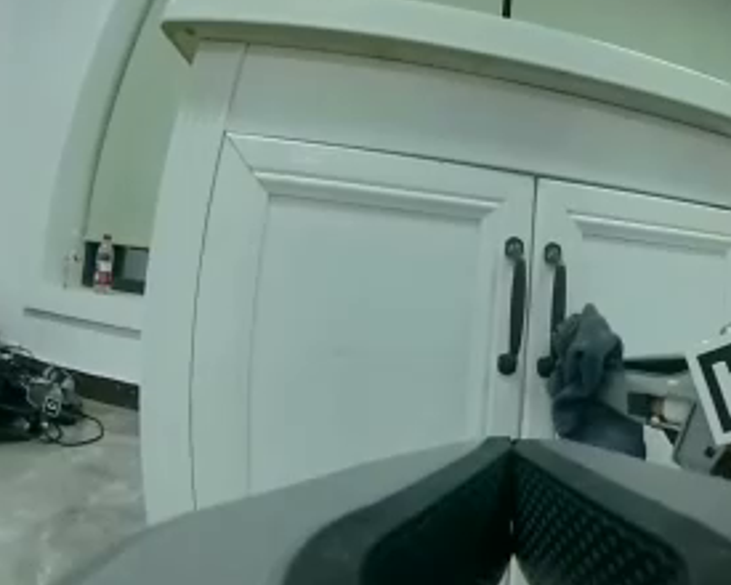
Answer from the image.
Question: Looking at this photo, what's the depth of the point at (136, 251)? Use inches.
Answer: 64.8

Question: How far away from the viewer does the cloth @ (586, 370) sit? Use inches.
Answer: 11.2

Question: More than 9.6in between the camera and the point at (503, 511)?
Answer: No

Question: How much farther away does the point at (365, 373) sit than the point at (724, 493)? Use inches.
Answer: 11.3

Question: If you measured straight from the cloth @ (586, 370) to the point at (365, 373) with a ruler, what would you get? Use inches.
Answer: 7.2

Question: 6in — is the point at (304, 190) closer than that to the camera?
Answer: No

